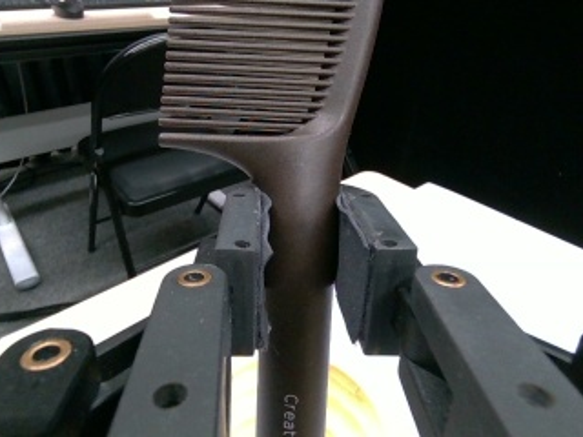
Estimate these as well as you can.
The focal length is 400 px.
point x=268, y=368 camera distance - 0.111 meters
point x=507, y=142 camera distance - 1.079 meters
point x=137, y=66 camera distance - 0.750 meters
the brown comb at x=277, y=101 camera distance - 0.099 meters
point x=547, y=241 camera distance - 0.486 meters
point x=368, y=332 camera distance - 0.085 meters
